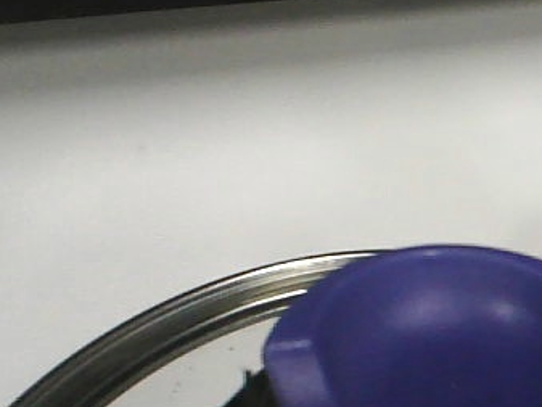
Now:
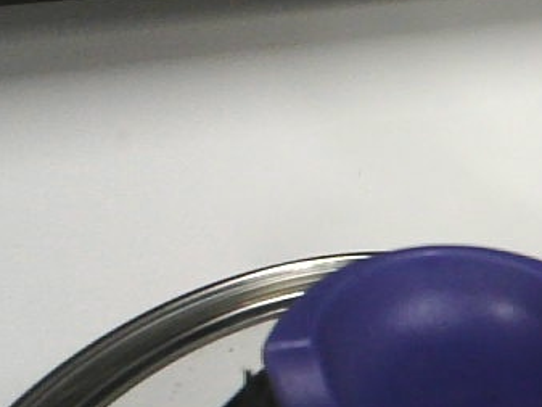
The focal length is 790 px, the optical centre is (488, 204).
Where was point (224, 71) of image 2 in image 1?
[238, 87]
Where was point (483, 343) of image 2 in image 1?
moved
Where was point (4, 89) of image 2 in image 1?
[21, 104]
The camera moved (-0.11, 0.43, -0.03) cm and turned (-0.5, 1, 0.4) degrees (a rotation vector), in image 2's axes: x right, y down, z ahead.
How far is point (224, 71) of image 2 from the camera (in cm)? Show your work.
In image 1: (238, 87)
Lens distortion: small
Without the rotation = (238, 87) rotated by (0.5, -1, -0.4) degrees = (222, 81)
Shift in y = 81 - 71 = 10 px
Pixels from centre = 81 - 204 = -123 px
Depth = (focal length × move down - pixels from centre × move ahead) / shift = (790 × 0.43 - (-123) × (-0.03)) / 10 = (339.7 - 3.69) / 10 = 336.01 / 10 = 33.6 cm
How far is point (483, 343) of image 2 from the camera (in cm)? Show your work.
In image 1: it moved, so can't triangulate
Depth ≈ 12.7 cm
